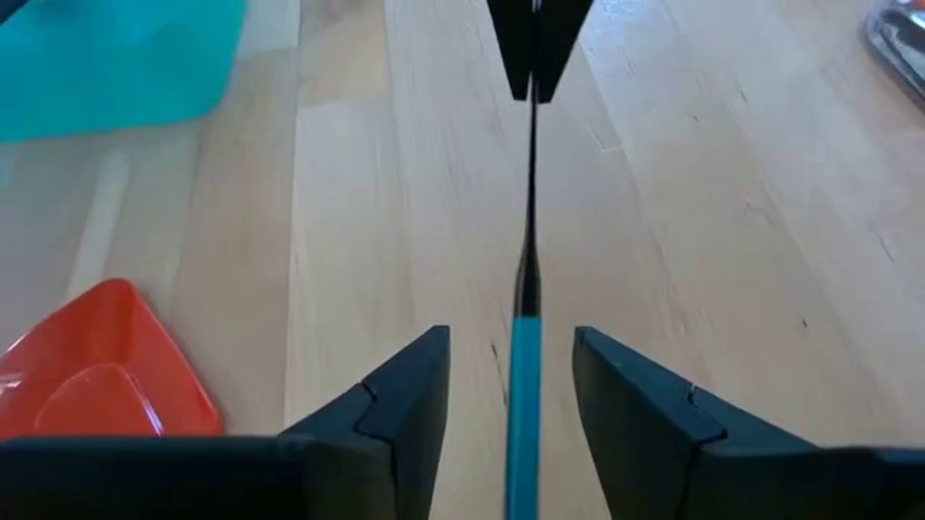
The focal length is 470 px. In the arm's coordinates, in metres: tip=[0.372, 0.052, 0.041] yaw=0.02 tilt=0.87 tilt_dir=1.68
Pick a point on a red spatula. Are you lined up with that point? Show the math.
Red spatula: pixel (101, 367)
Where the gripper would land if lowered vertically: (515, 398)
Error right in the picture ≈ -0.143 m
Error up in the picture ≈ 0.011 m
Picture right, in the arm's axes = (cos(yaw), sin(yaw)) = (cos(0.02), sin(0.02)) = (1.000, 0.020)
Picture up, in the arm's axes = (-sin(yaw), cos(yaw)) = (-0.020, 1.000)
Move = error right × picture right + error up × picture up = -0.143 × (1.000, 0.020) + 0.011 × (-0.020, 1.000) = (-0.143, 0.008) m
New position = tip + move = (0.372, 0.052) + (-0.143, 0.008) = (0.229, 0.060) m
Length of the move = √((-0.143)² + 0.008²) = 0.143 m
Lined up (within 0.02 m)? 0.143 ≥ 0.02, so no
